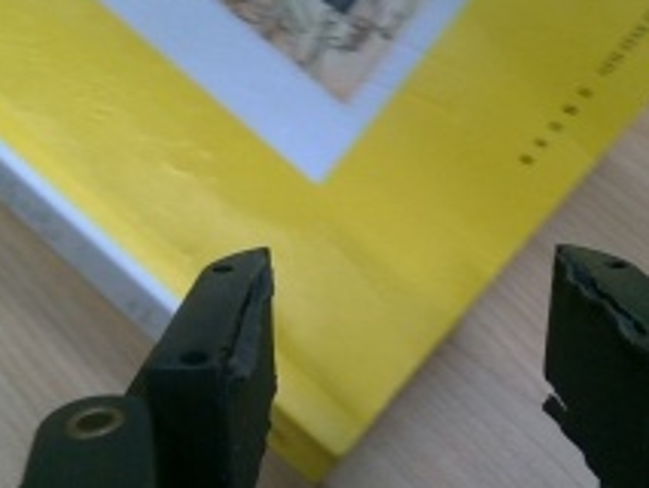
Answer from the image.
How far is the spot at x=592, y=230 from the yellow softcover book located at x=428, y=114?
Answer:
About 7.8 centimetres.
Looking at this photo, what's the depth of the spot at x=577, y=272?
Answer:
About 8.1 centimetres.
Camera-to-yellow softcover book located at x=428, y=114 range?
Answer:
About 13.8 centimetres.
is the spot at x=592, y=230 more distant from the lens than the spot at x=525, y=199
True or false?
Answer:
True.
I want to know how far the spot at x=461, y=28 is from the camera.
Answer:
About 13.5 centimetres.
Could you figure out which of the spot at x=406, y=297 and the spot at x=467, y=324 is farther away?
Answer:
The spot at x=467, y=324.
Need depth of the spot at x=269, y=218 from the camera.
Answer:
About 14.4 centimetres.
